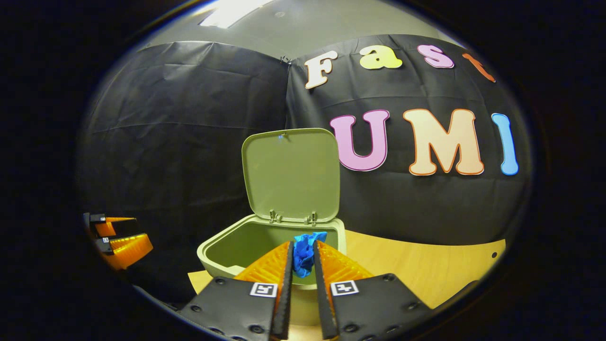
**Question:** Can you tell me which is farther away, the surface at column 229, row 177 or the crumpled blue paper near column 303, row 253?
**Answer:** surface at column 229, row 177

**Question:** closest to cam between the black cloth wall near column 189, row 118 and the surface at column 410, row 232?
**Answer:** surface at column 410, row 232

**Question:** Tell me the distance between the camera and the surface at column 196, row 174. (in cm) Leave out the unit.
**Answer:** 76.7

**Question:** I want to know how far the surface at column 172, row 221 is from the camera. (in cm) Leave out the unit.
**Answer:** 68.1

